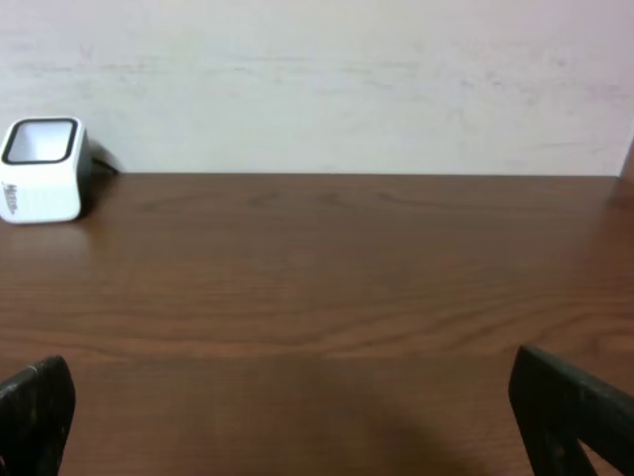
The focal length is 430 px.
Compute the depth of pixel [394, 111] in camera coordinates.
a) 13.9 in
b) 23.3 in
b
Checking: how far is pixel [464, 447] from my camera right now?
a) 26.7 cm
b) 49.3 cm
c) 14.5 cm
a
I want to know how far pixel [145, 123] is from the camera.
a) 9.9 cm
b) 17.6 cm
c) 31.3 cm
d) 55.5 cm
d
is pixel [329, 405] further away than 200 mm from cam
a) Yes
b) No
a
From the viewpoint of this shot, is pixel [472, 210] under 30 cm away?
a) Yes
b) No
b
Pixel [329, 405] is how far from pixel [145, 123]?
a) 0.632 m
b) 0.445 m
b
